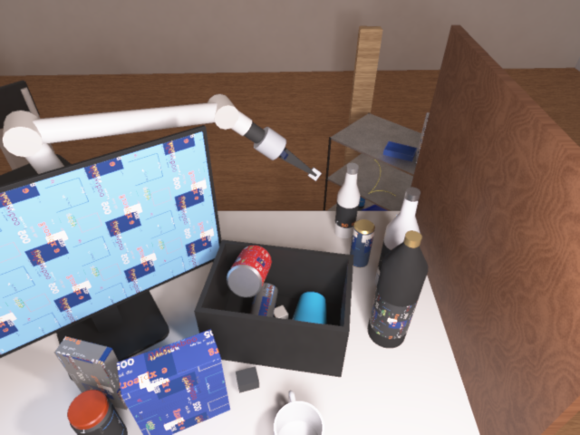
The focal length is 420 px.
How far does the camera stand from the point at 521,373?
66.3 cm

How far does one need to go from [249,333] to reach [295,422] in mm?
195

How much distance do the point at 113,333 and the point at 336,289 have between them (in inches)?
20.60

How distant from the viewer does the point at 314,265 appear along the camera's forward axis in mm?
952

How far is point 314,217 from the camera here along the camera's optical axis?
1272 millimetres

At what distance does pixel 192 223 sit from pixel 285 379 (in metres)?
0.389

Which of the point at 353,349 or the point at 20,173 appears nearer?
the point at 353,349

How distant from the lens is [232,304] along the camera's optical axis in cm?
102.7

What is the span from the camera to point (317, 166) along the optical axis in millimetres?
2895

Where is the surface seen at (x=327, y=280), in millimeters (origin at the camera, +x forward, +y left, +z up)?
(978, -88, -147)

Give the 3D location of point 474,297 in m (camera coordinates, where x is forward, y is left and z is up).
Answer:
(0.829, -0.366, -0.159)

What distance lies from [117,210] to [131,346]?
334 millimetres

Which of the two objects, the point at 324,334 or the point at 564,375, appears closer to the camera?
the point at 564,375

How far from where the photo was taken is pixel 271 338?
83.1 centimetres

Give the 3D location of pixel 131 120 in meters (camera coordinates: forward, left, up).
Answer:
(0.854, 0.323, 0.199)

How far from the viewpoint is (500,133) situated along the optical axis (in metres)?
0.728

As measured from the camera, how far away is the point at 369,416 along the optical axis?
2.722 ft

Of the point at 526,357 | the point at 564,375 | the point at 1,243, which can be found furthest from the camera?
the point at 1,243

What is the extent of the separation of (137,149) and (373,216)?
2.506ft

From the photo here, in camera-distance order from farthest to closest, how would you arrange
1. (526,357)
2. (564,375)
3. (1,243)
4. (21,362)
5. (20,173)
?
(20,173) > (21,362) > (1,243) > (526,357) > (564,375)

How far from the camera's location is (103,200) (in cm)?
75.8

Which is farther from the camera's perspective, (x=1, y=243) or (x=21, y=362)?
(x=21, y=362)

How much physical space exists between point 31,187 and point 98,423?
404 millimetres
